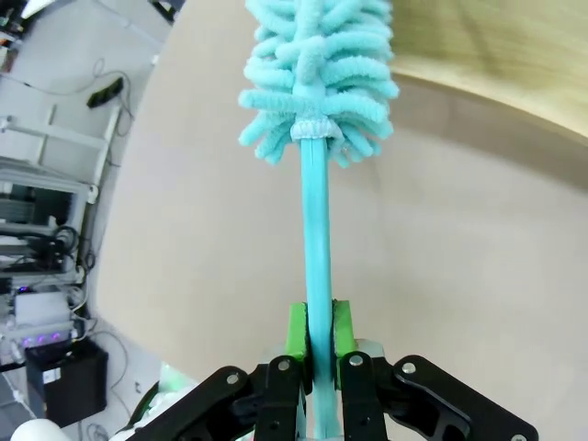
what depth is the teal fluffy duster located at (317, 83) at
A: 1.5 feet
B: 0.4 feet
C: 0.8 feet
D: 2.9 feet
B

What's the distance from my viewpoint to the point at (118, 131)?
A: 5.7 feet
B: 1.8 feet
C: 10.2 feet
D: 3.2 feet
A

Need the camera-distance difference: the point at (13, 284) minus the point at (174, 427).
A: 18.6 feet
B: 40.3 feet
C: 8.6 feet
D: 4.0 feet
D

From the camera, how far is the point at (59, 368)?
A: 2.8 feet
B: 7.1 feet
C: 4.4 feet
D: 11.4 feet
C

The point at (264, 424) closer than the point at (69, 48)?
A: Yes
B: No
A

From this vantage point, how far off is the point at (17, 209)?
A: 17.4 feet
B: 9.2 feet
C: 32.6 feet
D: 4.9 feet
D

